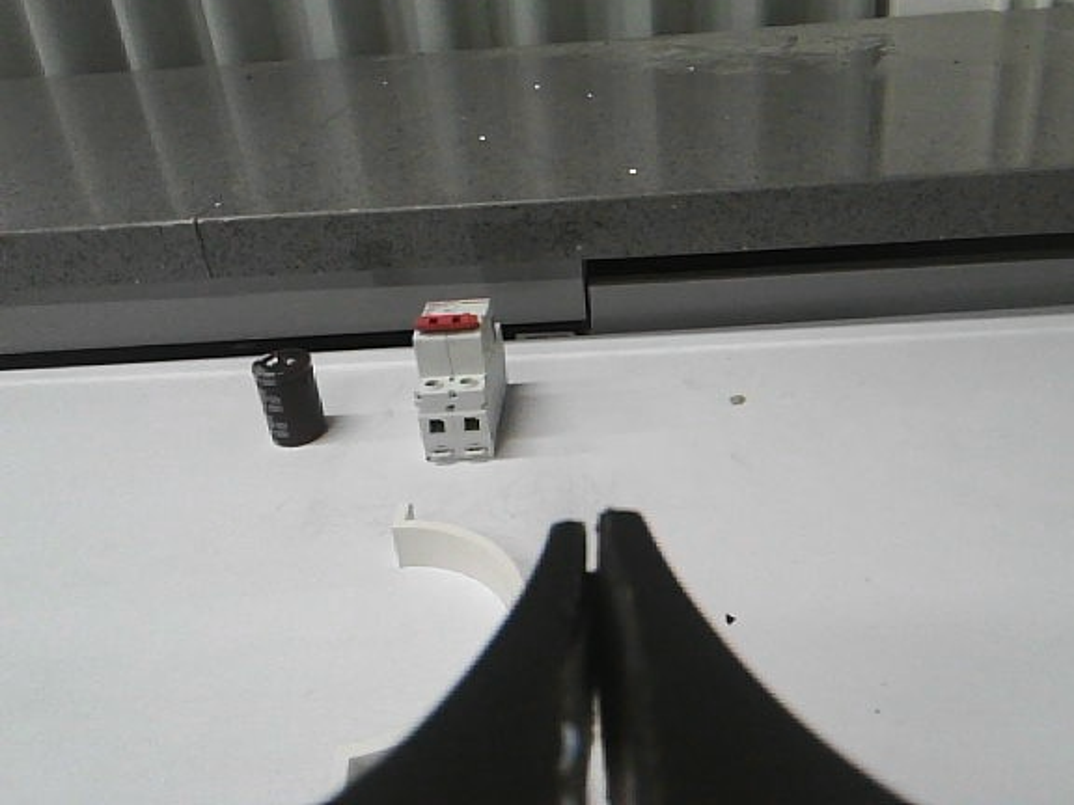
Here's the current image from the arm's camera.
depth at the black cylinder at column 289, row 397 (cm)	49.0
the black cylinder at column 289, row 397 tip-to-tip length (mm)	53
